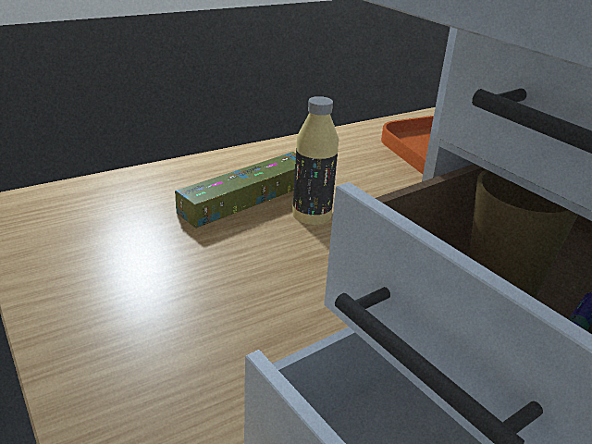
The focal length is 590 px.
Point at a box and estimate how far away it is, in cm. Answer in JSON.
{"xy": [236, 191], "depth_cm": 79.6}
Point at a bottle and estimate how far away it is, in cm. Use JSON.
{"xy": [315, 164], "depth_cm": 75.1}
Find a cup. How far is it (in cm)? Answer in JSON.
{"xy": [517, 231], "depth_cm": 40.5}
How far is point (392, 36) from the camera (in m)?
4.911
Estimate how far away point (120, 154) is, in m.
2.801
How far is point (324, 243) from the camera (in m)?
0.761
